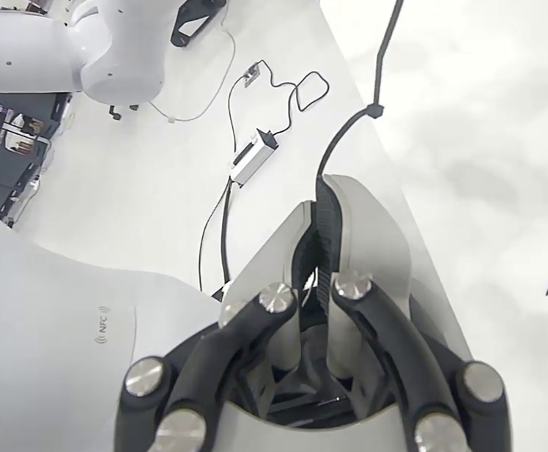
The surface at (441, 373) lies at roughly 0.068 metres from the camera.
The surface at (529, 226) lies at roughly 0.291 metres from the camera.
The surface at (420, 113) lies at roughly 0.391 metres from the camera.
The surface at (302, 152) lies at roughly 1.450 metres from the camera.
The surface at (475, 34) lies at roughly 0.367 metres from the camera.
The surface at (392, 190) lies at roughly 1.094 metres from the camera.
